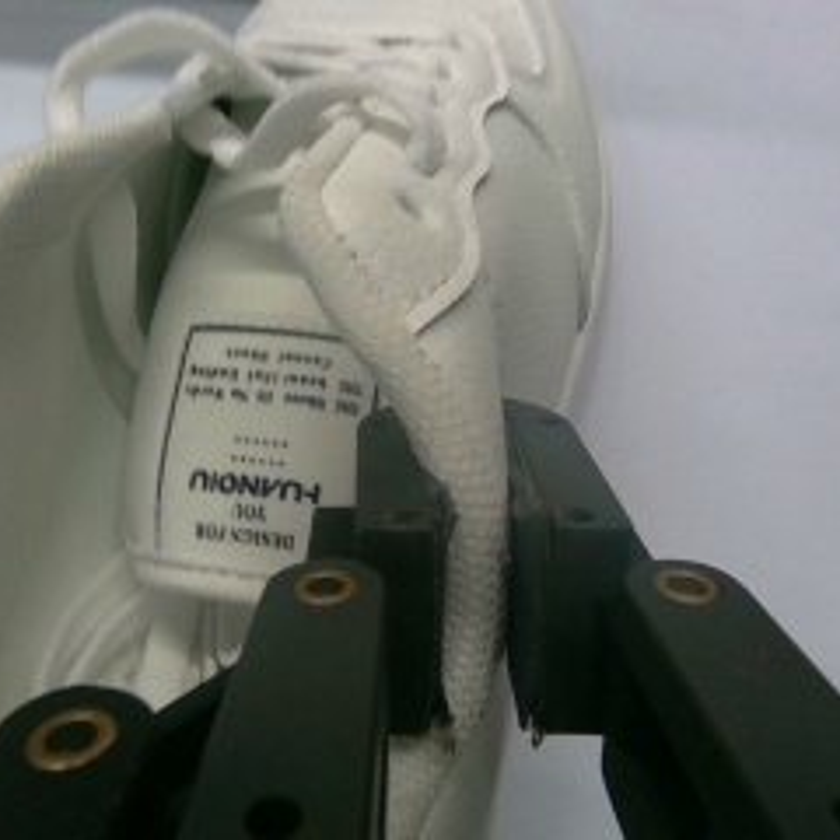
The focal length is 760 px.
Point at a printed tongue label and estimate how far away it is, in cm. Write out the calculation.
Pixel: (274, 393)
Opposite edges: (243, 568), (284, 334)
Span in the image = √((284 − 243)² + (568 − 334)²) = 238 px
True span ≈ 3.7 cm
Distance from the camera = focal length × true span ÷ span in the image = 760 × 3.7 ÷ 238 = 11.8 cm
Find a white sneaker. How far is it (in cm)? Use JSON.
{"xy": [183, 306], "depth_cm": 13.0}
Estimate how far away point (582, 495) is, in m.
0.08
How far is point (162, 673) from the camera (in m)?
0.12
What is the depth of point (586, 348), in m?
0.20
